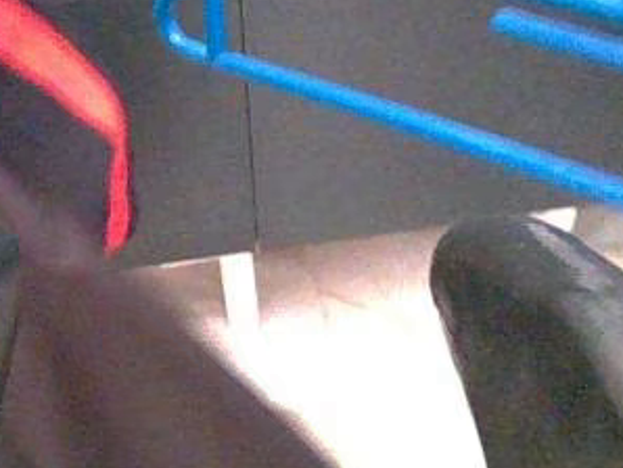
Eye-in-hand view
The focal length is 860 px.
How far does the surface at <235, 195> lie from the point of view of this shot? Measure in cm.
75.3 centimetres
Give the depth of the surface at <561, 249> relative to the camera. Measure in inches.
3.5 inches
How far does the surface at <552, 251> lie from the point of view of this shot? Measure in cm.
8.7 centimetres
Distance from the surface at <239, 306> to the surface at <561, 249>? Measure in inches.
38.2 inches
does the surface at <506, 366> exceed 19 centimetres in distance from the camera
no
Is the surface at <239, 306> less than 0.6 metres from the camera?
no
